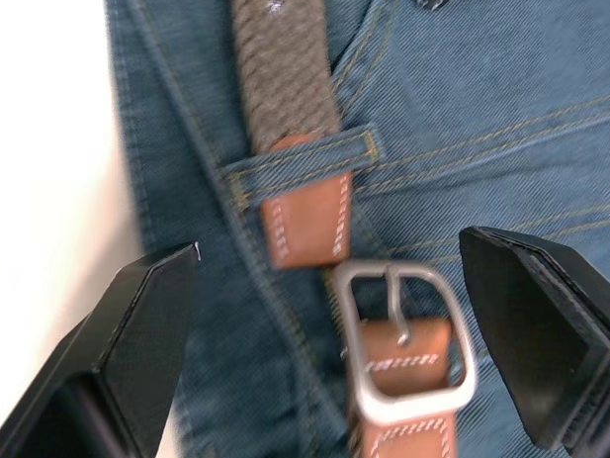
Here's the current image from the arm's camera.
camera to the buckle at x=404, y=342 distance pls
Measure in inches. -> 4.0 inches.
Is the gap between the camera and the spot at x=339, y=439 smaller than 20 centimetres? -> Yep
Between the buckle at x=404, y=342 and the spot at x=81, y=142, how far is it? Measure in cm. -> Around 10.2 centimetres.
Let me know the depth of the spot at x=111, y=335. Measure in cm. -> Roughly 6.1 centimetres from the viewpoint.
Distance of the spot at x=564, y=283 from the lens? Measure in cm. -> 6.6 centimetres, roughly.
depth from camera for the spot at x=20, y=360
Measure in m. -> 0.096 metres from the camera.
